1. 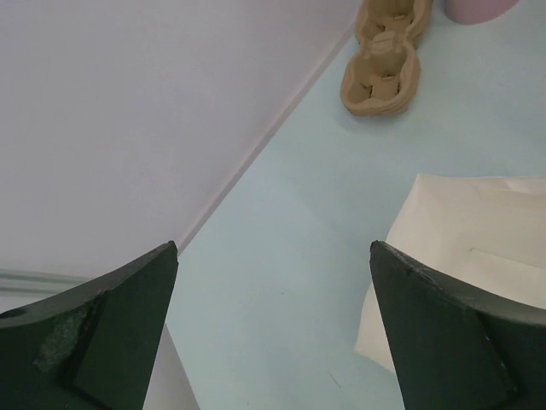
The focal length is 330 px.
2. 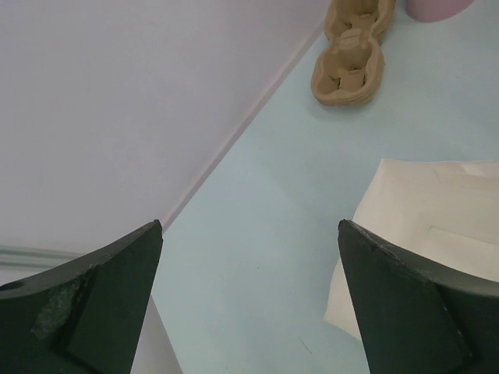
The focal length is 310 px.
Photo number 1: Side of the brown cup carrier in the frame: right.
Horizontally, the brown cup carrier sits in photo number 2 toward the right.
